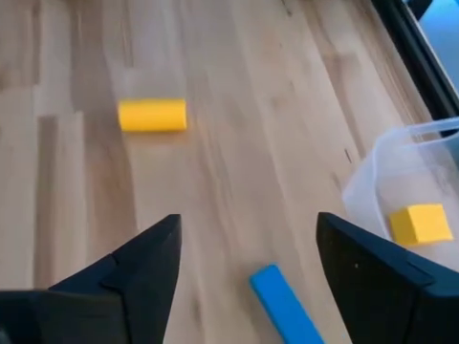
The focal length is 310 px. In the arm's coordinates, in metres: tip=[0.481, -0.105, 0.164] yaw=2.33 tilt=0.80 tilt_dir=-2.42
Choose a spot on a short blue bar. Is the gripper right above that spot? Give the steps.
Short blue bar: pixel (284, 304)
Spot straight below the gripper: (228, 280)
Gap right in the image ≈ 0.043 m
Gap up in the image ≈ -0.019 m
Image right, in the arm's axes = (cos(yaw), sin(yaw)) = (cos(2.33), sin(2.33)) = (-0.688, 0.725)
Image up, in the arm's axes = (-sin(yaw), cos(yaw)) = (-0.725, -0.688)
Move = gap right · image right + gap up · image up = 0.043 · (-0.688, 0.725) + (-0.019) · (-0.725, -0.688) = (-0.016, 0.044) m
Target = tip + move = (0.481, -0.105) + (-0.016, 0.044) = (0.465, -0.061) m
Distance to move = √((-0.016)² + 0.044²) = 0.047 m
Lined up (within 0.02 m)? 0.047 ≥ 0.02, so no
